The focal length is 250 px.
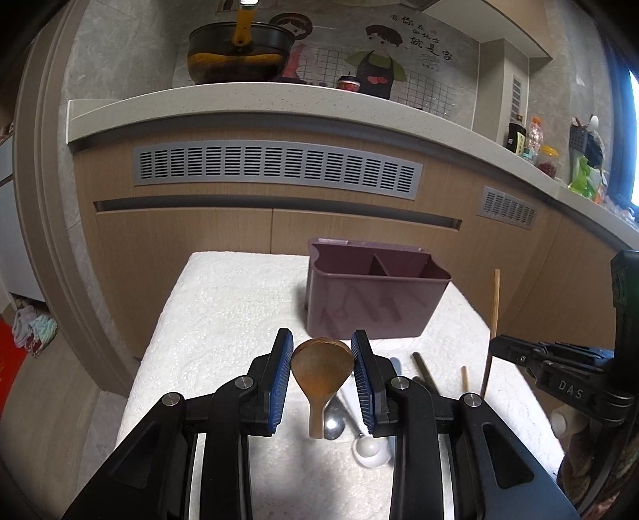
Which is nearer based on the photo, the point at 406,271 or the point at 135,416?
the point at 135,416

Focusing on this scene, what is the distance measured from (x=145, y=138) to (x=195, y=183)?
0.15m

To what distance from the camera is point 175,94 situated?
0.947ft

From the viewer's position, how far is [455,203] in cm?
49.6

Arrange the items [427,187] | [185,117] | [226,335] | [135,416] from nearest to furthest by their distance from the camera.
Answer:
[135,416]
[226,335]
[185,117]
[427,187]

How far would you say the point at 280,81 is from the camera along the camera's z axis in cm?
74.4

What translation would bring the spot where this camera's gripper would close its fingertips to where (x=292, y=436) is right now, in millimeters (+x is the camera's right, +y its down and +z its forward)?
(-27, 126, 68)

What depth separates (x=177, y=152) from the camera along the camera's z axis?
366mm

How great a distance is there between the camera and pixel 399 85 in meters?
0.79

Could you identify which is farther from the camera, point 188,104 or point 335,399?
point 188,104

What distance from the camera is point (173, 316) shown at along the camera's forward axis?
0.30 metres

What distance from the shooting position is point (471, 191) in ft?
1.59

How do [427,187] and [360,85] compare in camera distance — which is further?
[360,85]

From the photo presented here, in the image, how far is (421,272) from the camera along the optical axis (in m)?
0.36

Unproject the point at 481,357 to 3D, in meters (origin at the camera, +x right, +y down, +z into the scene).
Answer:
(0.255, 0.137, 0.310)

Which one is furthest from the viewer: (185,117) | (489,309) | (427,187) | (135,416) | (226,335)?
(489,309)

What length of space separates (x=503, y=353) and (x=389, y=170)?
1.286 ft

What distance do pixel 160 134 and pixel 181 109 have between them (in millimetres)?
74

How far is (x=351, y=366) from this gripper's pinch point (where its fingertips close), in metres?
0.03

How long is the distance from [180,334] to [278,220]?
28.5cm

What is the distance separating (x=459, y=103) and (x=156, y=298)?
141.9 centimetres

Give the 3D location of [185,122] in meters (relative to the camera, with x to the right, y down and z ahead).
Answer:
(-0.248, -0.272, 0.341)

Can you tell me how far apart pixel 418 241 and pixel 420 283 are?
11.26 inches

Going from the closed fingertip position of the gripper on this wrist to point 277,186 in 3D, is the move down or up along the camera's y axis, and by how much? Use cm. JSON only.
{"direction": "up", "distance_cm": 19.2}

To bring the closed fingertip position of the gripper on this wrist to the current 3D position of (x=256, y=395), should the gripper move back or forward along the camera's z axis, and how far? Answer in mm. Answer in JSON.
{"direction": "back", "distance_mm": 61}

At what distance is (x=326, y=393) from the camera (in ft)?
0.39

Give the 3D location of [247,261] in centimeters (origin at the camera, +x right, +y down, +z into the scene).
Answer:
(-14.2, -1.7, 46.0)
